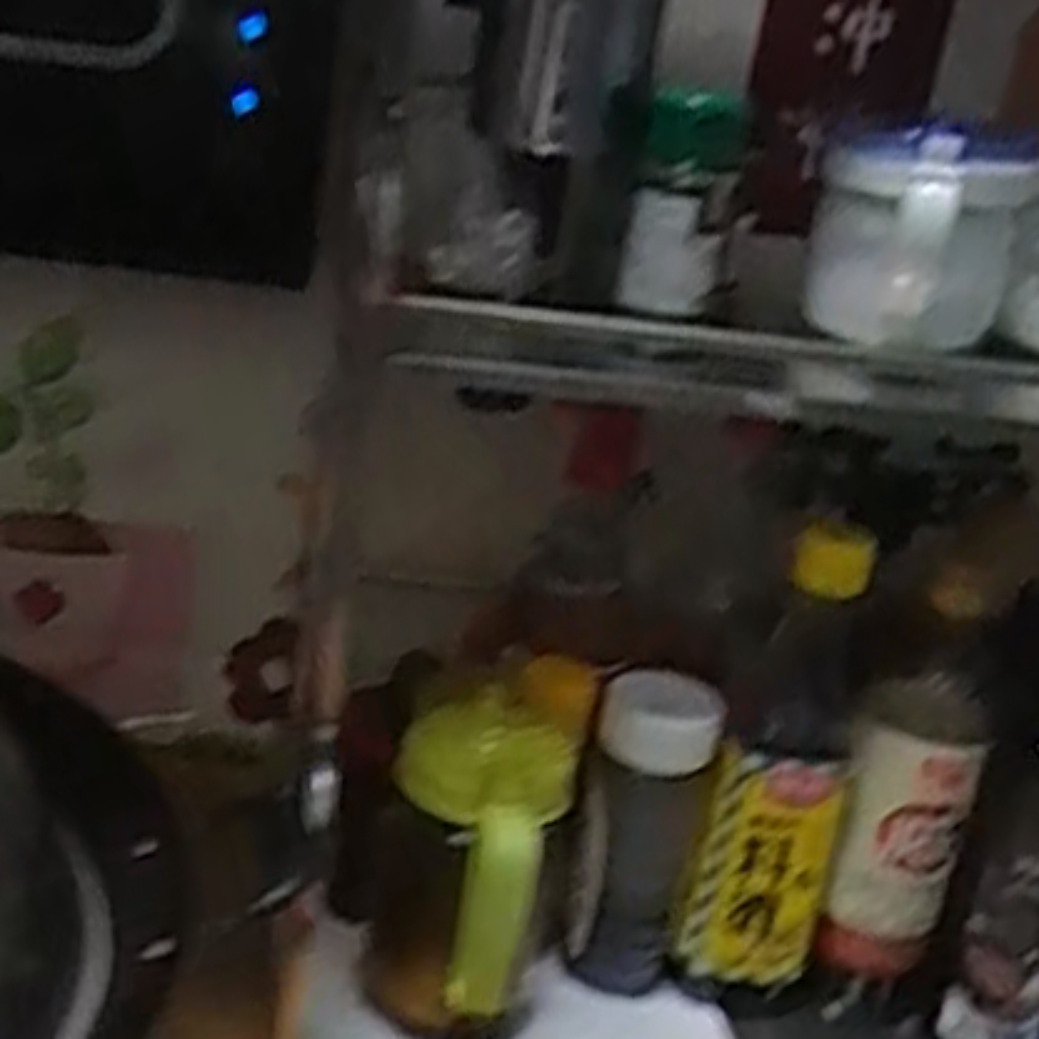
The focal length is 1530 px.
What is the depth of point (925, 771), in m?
0.68
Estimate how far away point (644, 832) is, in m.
0.70
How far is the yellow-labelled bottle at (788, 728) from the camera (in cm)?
71.7
